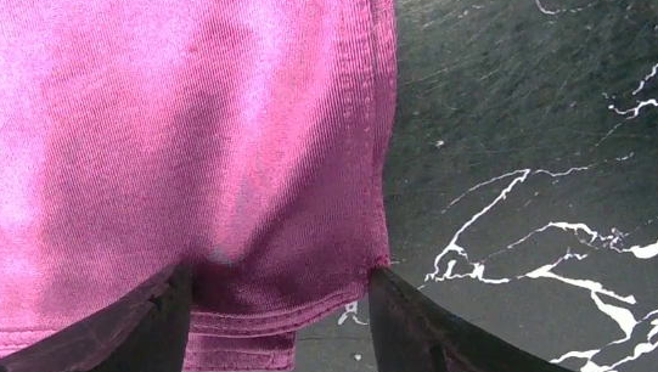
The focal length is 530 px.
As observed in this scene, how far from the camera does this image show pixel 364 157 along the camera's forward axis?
137 mm

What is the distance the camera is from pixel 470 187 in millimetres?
149

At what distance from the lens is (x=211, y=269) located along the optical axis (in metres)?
0.14

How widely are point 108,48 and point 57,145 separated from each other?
1.13 inches

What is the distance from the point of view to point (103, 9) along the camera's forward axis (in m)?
0.12

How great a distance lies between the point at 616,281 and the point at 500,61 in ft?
0.26

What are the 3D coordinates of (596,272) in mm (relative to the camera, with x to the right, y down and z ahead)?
(80, 26, 163)

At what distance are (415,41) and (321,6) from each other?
0.088 feet

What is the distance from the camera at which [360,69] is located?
5.02 inches

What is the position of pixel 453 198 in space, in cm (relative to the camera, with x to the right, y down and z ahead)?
(3.4, 0.4, 15.0)

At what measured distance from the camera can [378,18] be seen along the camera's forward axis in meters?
0.13

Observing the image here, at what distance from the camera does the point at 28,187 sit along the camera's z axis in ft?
0.43

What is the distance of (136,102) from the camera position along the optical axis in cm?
12.8

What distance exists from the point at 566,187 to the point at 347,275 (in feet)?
0.22

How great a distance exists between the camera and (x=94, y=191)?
0.441 ft

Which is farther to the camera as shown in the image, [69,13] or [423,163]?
[423,163]

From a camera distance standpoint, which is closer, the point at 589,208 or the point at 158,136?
the point at 158,136

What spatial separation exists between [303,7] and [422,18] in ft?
0.10

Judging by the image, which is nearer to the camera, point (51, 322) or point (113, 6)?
point (113, 6)

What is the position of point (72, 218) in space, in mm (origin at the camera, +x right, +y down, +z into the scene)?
(-69, 9, 136)

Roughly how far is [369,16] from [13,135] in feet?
0.30
